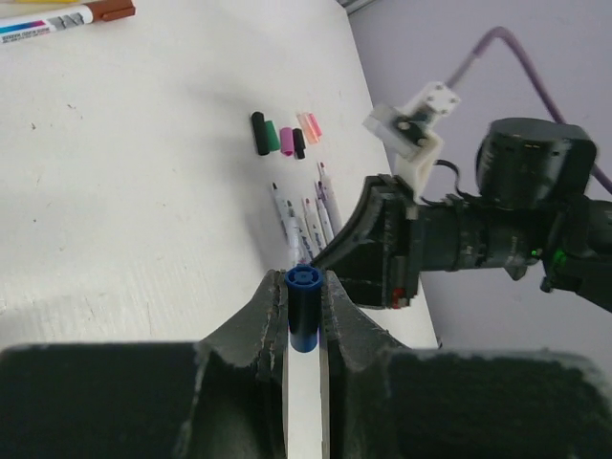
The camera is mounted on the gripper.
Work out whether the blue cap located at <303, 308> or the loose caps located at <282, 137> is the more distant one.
the loose caps
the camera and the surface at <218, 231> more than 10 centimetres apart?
yes
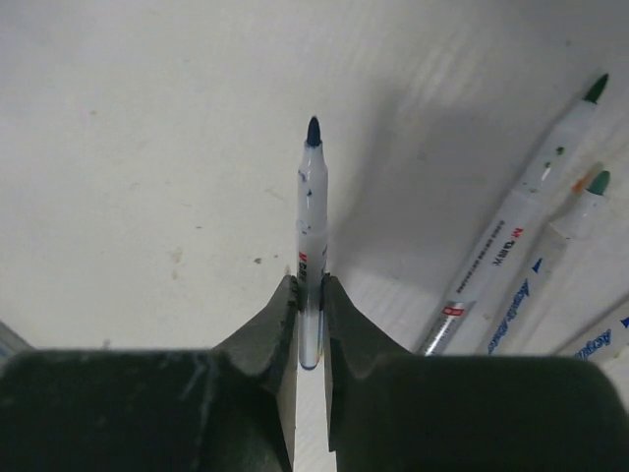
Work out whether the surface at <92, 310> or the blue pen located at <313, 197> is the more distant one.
the surface at <92, 310>
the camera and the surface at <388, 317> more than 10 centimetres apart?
yes
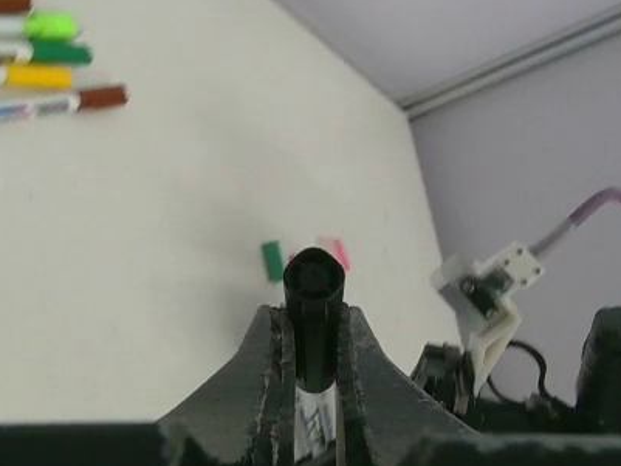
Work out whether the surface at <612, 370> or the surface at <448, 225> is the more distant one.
the surface at <448, 225>
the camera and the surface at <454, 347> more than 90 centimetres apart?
no
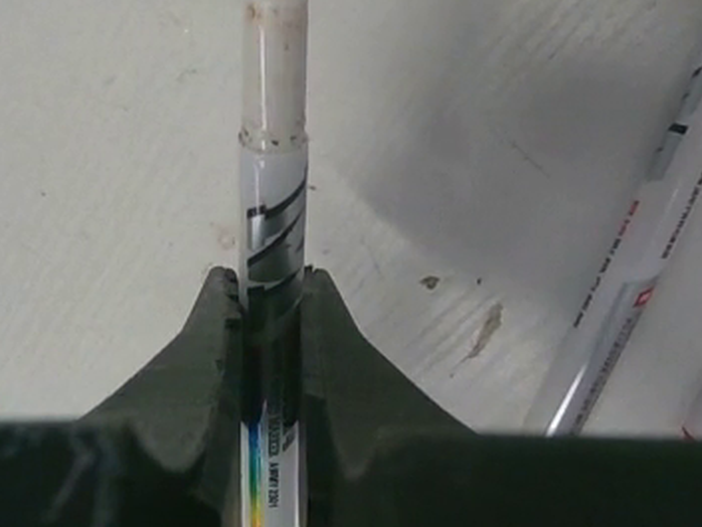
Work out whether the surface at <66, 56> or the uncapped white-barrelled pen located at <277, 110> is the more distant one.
the surface at <66, 56>
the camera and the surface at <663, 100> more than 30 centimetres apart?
no
